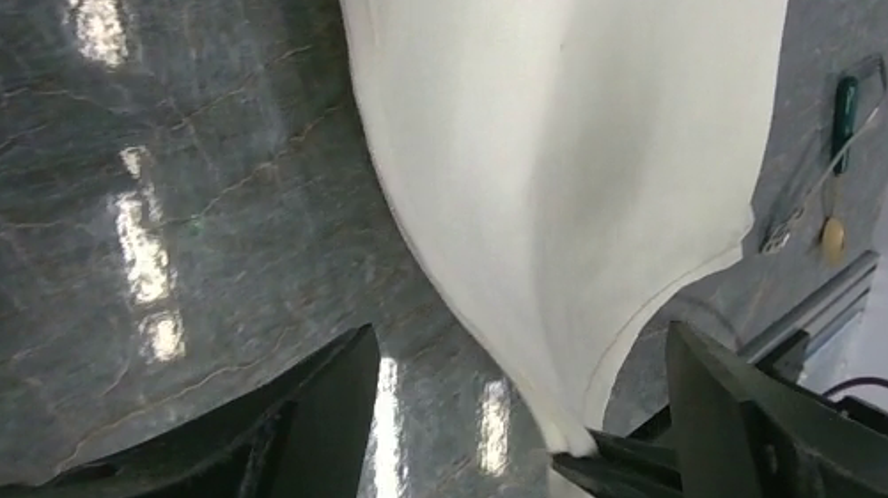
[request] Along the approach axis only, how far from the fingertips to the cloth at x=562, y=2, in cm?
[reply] 13.4
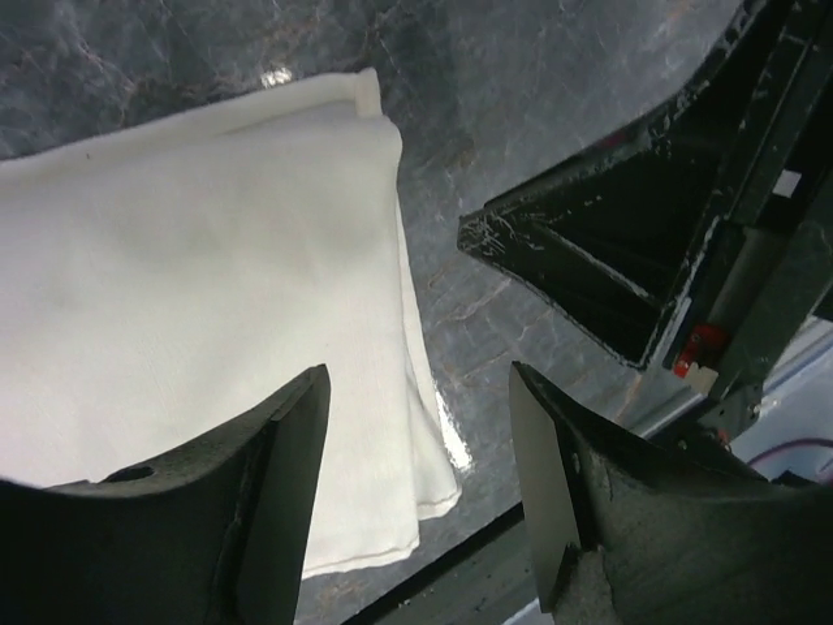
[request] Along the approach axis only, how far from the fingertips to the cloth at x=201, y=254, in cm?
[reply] 5.2
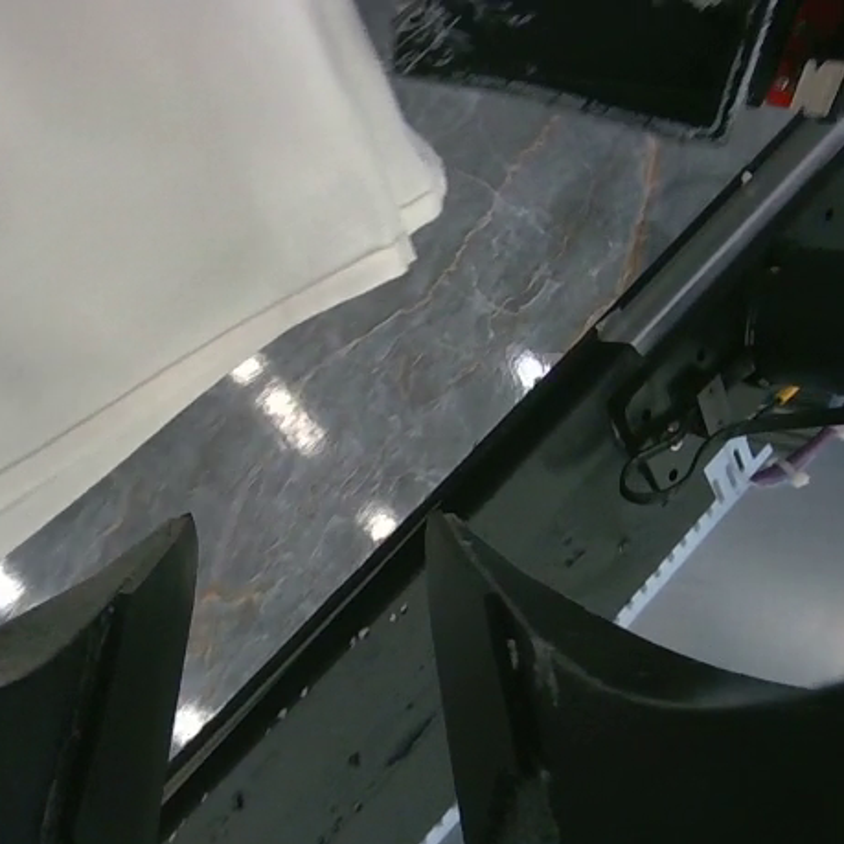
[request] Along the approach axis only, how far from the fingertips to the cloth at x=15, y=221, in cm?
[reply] 8.9
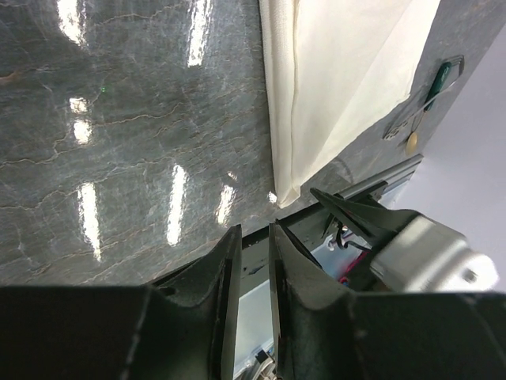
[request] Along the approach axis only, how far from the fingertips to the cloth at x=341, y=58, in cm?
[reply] 17.9
